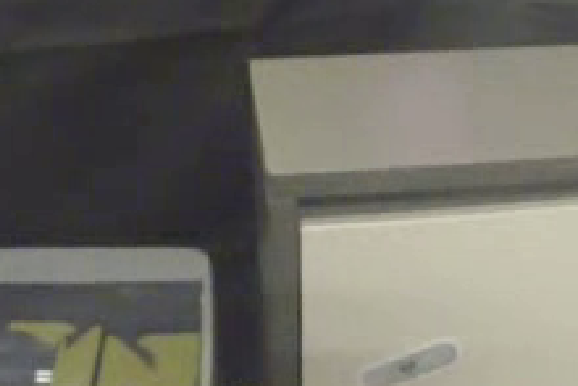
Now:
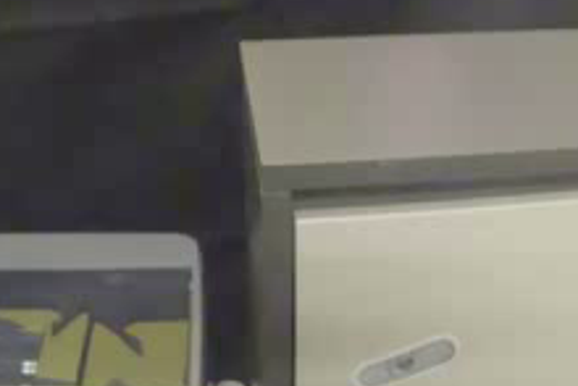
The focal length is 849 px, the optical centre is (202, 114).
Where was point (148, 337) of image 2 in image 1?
[160, 349]
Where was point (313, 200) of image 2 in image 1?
[319, 208]
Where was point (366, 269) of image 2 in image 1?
[370, 275]
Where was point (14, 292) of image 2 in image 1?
[29, 305]
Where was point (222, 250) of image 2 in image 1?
[232, 263]
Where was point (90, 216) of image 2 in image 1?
[104, 232]
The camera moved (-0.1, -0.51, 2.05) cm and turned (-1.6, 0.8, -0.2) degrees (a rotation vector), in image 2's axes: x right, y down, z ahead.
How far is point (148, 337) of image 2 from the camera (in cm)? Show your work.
In image 1: (160, 349)
Lens distortion: too large to triangulate
Depth by eye ≈ 67.5 cm
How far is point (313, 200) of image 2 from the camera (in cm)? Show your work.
In image 1: (319, 208)
Lens distortion: too large to triangulate
Depth by eye ≈ 40.2 cm
